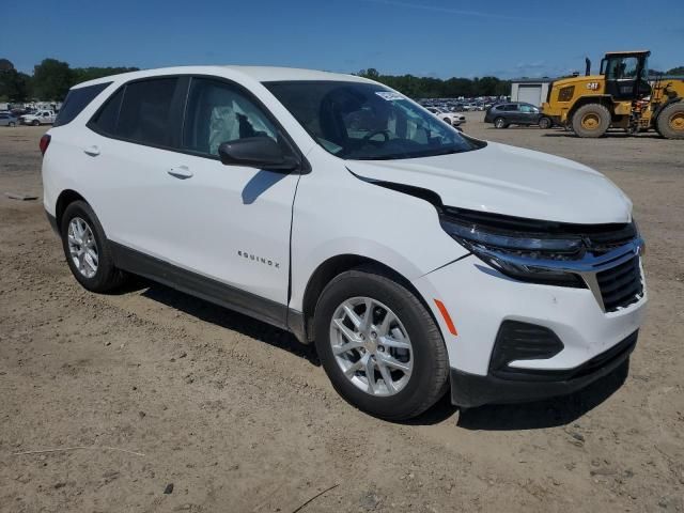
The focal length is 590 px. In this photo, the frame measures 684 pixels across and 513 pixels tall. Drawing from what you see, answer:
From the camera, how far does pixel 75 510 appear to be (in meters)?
2.51

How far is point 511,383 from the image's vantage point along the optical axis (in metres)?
2.70

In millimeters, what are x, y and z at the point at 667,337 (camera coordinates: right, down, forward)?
(2295, 569, 4145)

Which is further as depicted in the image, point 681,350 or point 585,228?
point 681,350

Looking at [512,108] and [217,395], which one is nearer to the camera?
[217,395]

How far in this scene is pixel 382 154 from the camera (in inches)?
135

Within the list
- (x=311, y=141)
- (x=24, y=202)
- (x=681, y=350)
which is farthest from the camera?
(x=24, y=202)

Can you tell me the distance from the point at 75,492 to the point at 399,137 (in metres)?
2.64

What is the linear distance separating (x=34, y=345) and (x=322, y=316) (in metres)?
2.24

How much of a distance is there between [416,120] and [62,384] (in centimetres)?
286

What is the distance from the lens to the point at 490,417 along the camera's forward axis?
10.6ft

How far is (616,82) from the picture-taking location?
74.3 feet

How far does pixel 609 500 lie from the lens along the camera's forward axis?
101 inches

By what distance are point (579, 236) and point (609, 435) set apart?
1107 mm

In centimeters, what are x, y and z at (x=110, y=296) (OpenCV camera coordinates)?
(-199, 35, 506)

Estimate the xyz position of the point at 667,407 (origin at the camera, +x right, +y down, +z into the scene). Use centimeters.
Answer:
(182, 84, 328)

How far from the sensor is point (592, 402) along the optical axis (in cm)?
336

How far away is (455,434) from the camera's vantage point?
3.07 m

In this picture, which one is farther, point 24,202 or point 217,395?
point 24,202

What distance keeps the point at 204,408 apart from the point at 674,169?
512 inches

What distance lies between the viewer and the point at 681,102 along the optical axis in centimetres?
2186

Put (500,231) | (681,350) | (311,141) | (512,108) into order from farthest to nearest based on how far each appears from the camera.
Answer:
(512,108) > (681,350) > (311,141) > (500,231)

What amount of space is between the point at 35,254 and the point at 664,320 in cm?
603
